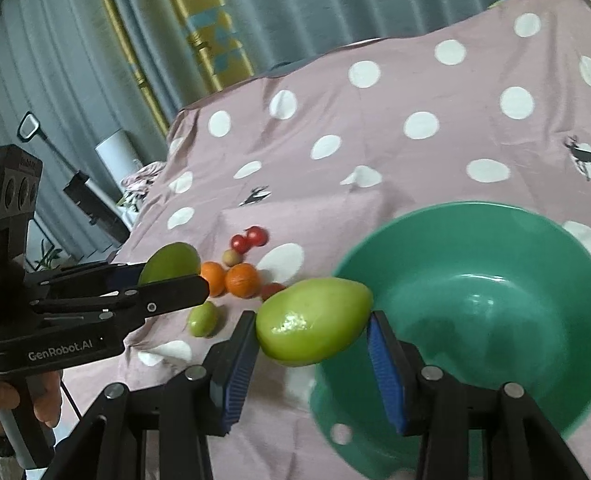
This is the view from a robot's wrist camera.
What's the straight distance from the spotted cloth near (408, 96) over to the green mango near (315, 322)?
A) 12.8 centimeters B) 55.0 centimeters C) 26.5 centimeters
B)
What's the distance from my viewpoint to the green mango near (315, 322)?
A) 38.7 centimeters B) 24.7 centimeters C) 15.8 centimeters D) 10.1 centimeters
D)
From the camera's point of view, is the spotted cloth near (408, 96) more than 40 centimeters away?
A) No B) Yes
B)
Identify whichever of the surface at (186, 26) and the surface at (353, 377) lies farther from the camera.
A) the surface at (353, 377) B) the surface at (186, 26)
B)
I want to know how far the surface at (485, 367) is from the camera.
A) 16.7 centimeters B) 11.1 centimeters
A)
